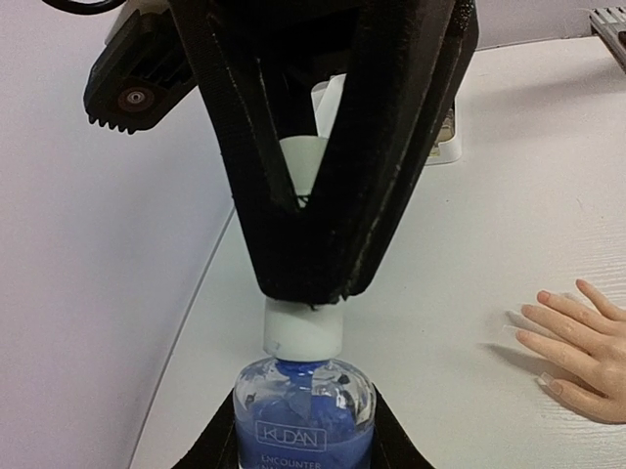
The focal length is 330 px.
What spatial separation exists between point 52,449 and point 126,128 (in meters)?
0.52

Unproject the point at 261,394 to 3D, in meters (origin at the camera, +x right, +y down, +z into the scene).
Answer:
(-0.009, 0.034, 0.063)

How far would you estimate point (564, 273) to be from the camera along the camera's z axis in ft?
0.84

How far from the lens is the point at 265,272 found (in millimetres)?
61

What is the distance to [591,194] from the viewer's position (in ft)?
0.90

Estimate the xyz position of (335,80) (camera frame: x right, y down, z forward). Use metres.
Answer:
(0.068, -0.315, 0.659)

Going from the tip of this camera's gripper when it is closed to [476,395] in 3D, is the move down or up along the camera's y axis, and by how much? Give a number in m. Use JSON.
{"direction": "down", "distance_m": 0.096}

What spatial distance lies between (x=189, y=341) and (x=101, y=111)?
0.45 metres

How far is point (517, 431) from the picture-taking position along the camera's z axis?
0.21 metres

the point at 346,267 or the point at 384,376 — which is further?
the point at 384,376

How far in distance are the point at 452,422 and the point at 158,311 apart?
46.4 centimetres

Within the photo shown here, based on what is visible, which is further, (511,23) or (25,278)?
(511,23)

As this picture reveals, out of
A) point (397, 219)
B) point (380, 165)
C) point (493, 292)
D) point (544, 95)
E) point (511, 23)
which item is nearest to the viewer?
point (380, 165)

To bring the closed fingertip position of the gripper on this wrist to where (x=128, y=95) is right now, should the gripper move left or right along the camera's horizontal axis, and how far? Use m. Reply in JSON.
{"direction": "left", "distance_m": 0.070}

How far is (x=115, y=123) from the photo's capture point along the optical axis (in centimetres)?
12.4

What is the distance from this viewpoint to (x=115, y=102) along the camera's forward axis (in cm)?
11.3

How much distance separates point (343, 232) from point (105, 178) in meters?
0.51

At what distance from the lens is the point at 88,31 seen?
15.79 inches

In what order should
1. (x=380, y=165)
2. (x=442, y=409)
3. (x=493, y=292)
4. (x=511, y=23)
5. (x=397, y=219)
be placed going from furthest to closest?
1. (x=511, y=23)
2. (x=493, y=292)
3. (x=442, y=409)
4. (x=397, y=219)
5. (x=380, y=165)

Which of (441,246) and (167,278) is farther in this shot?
(167,278)

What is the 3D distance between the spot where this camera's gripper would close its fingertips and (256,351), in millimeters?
340

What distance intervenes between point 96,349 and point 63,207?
21.7cm

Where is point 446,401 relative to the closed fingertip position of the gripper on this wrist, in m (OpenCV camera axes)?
(0.131, 0.105, 0.165)

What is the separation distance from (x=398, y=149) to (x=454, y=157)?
409 millimetres

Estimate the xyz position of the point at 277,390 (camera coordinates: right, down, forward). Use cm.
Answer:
(-0.5, 3.3, 6.2)

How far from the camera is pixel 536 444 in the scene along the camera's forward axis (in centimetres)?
18.9

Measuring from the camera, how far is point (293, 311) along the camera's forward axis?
0.203 ft
